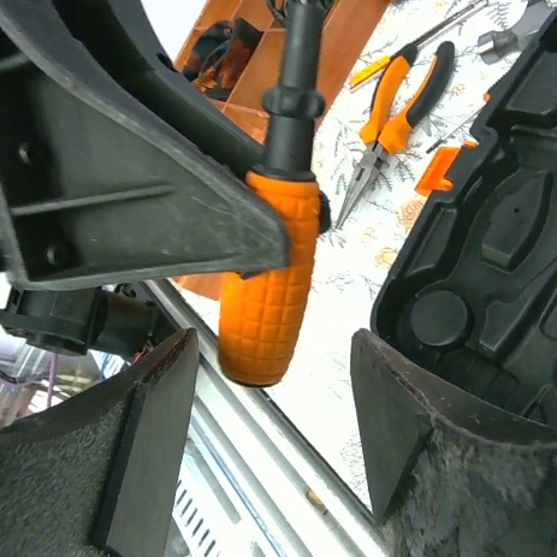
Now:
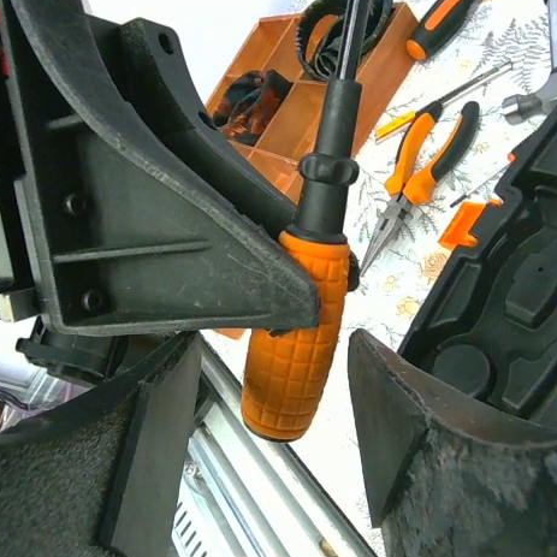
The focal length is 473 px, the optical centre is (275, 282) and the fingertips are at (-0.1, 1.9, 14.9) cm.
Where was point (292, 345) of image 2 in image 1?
[264, 287]
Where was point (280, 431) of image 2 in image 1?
[257, 375]
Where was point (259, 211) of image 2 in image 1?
[224, 152]
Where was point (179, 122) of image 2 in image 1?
[137, 63]
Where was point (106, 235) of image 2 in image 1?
[66, 185]
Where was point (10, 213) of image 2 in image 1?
out of view
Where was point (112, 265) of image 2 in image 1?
[75, 216]
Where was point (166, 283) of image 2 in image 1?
[132, 231]
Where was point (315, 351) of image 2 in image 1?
[288, 293]
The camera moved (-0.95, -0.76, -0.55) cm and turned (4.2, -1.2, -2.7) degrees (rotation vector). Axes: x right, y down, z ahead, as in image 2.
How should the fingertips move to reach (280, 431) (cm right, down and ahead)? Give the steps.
In image 1: (257, 375)
Lens distortion: small
Corrected for the turn = (257, 375) rotated by (-4.2, 1.2, 2.7) degrees = (261, 411)
Shift in y = 411 - 431 = -20 px
Pixels from centre = 411 - 282 = 129 px
Depth = (focal length * move down - pixels from centre * move ahead) / shift = (473 * (-0.76) - 129 * (-0.55)) / (-20) = (-359.48 - (-70.95)) / (-20) = -288.53 / (-20) = 14.4 cm
Right of the camera = (x - centre x) * depth / focal length = (280 - 275) * 14.4 / 473 = 0.2 cm
Down from the camera = (y - centre y) * depth / focal length = (431 - 282) * 14.4 / 473 = 4.5 cm
From the fingertips = (right, down, depth) - fingertips = (0.2, 4.5, 14.4) - (-0.1, 1.9, 14.9) = (0.3, 2.6, -0.5) cm
If I closed now, would that point be between the fingertips? maybe
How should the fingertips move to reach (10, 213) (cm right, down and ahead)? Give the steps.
In image 1: out of view, so can't triangulate
Depth: about 14.2 cm
Right of the camera = (x - centre x) * depth / focal length = (10 - 275) * 14.2 / 473 = -8.0 cm
Down from the camera = (y - centre y) * depth / focal length = (213 - 282) * 14.2 / 473 = -2.1 cm
From the fingertips = (right, down, depth) - fingertips = (-8.0, -2.1, 14.2) - (-0.1, 1.9, 14.9) = (-7.9, -4.0, -0.7) cm
If I closed now, would that point be between the fingertips? no
